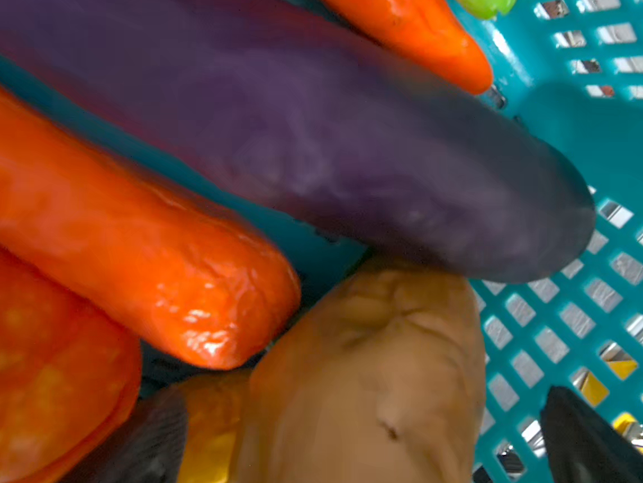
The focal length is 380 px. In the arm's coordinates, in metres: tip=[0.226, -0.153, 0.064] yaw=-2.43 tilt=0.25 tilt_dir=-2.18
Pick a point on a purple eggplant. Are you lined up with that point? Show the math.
Purple eggplant: pixel (285, 119)
Going straight down, the gripper lands at: (326, 282)
Gap right in the picture ~ -0.012 m
Gap up in the picture ~ 0.067 m
Picture right, in the arm's axes = (cos(yaw), sin(yaw)) = (cos(-2.43), sin(-2.43)) = (-0.757, -0.653)
Picture up, in the arm's axes = (-sin(yaw), cos(yaw)) = (0.653, -0.757)
Move = gap right * picture right + gap up * picture up = -0.012 * (-0.757, -0.653) + 0.067 * (0.653, -0.757) = (0.053, -0.043) m
Target = tip + move = (0.226, -0.153) + (0.053, -0.043) = (0.279, -0.196) m
Length of the move = sqrt(0.053**2 + (-0.043)**2) = 0.068 m
Lined up (within 0.02 m)? 0.068 >= 0.02, so no
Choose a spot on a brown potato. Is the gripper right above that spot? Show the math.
Brown potato: pixel (361, 411)
Going straight down, the gripper lands at: (326, 282)
Gap right in the picture ~ -0.003 m
Gap up in the picture ~ 0.018 m (measured in the arm's xy plane; from this camera angle, the point appears below the landing spot)
Picture right, in the arm's axes = (cos(yaw), sin(yaw)) = (cos(-2.43), sin(-2.43)) = (-0.757, -0.653)
Picture up, in the arm's axes = (-sin(yaw), cos(yaw)) = (0.653, -0.757)
Move = gap right * picture right + gap up * picture up = -0.003 * (-0.757, -0.653) + 0.018 * (0.653, -0.757) = (0.014, -0.012) m
Target = tip + move = (0.226, -0.153) + (0.014, -0.012) = (0.240, -0.165) m
Length of the move = sqrt(0.014**2 + (-0.012)**2) = 0.018 m
Lined up (within 0.02 m)? 0.018 < 0.02, so yes
